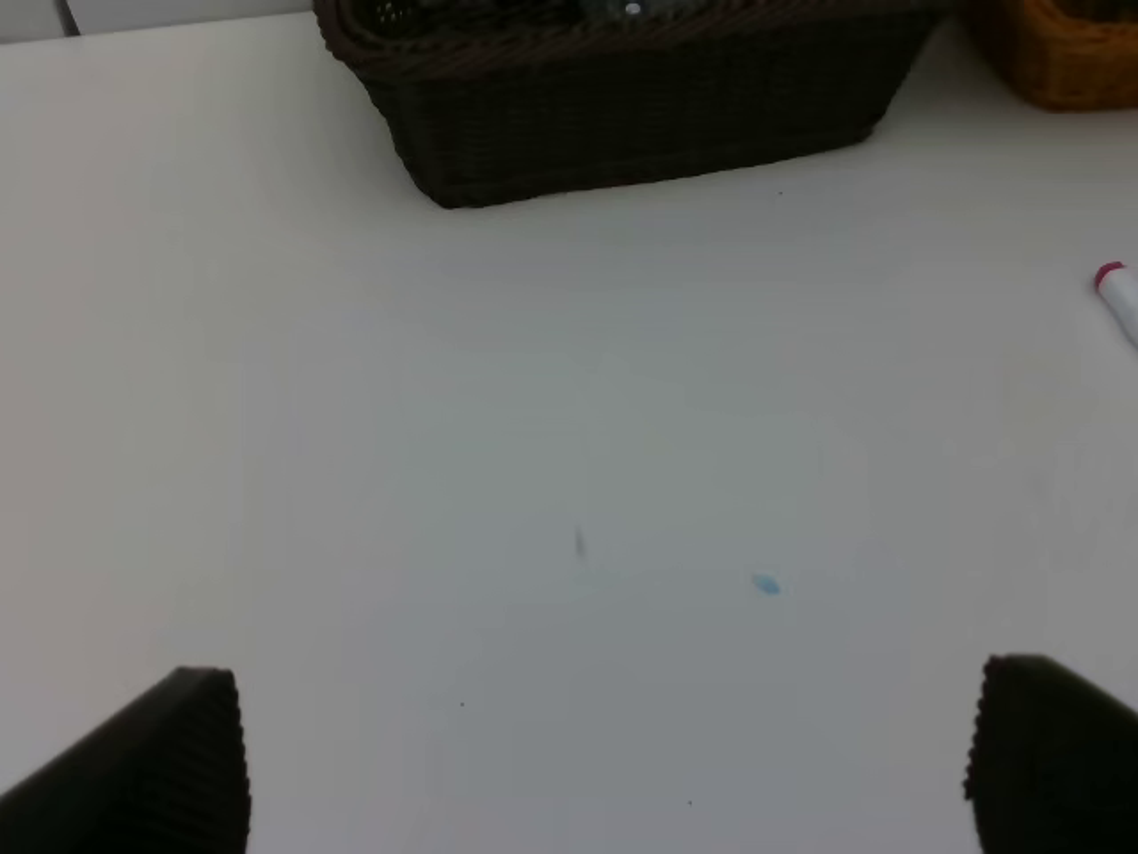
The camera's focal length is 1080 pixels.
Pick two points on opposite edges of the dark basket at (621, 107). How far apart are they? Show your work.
True size ≈ 24.0 cm
Edge pixels: (374, 104), (889, 104)
Size in the image = 889 − 374 = 515 px
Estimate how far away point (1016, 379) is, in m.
0.445
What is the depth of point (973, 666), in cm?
37.1
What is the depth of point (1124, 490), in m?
0.411
